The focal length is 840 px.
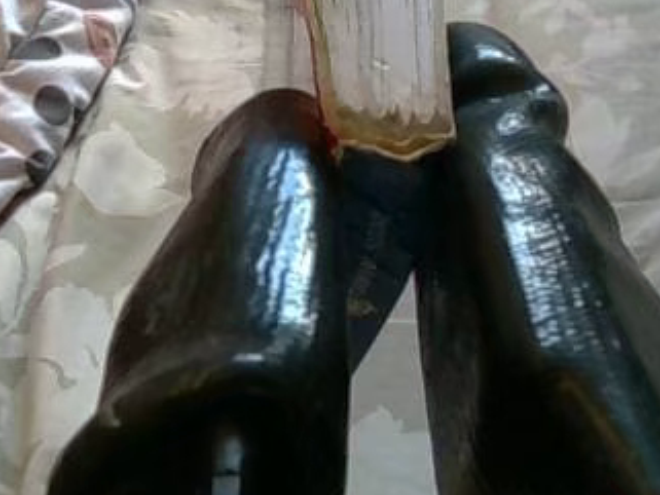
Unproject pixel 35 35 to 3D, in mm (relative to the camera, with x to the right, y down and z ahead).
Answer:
(-143, -103, 390)

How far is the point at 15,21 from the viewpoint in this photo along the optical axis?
39.3 cm

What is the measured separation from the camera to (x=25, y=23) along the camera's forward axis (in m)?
0.393

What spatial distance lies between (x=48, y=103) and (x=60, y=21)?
5.1cm

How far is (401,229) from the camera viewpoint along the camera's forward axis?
8.0 cm

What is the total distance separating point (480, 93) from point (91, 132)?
0.328 m

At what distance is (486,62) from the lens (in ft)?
0.267

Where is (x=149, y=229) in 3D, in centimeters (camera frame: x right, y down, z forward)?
(-7.6, -0.8, 34.0)

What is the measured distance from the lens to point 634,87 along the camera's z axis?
14.45 inches

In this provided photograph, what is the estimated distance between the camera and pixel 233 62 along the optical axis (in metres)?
0.411

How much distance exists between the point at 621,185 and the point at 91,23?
0.265m

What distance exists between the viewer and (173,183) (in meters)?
0.357

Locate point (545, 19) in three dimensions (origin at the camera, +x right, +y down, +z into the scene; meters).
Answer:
(0.109, -0.116, 0.407)

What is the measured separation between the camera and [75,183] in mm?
359

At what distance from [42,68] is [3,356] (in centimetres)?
15.0

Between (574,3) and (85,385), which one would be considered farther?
(574,3)

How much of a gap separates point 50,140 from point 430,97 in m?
0.320

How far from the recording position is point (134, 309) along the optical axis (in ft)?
0.244

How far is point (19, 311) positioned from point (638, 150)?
256 mm
